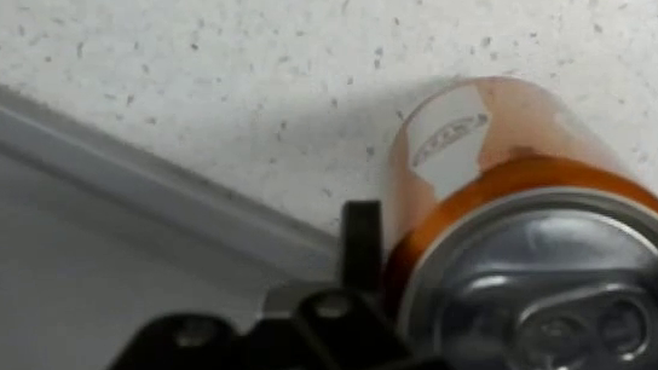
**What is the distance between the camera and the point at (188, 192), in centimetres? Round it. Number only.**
25

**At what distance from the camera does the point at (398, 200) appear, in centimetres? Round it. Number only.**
17

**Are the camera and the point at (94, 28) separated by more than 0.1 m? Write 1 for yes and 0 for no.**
1

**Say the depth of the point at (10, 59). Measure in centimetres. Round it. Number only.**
25

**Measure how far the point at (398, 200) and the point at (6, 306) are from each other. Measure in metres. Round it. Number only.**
0.15

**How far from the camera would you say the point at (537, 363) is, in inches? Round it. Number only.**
6

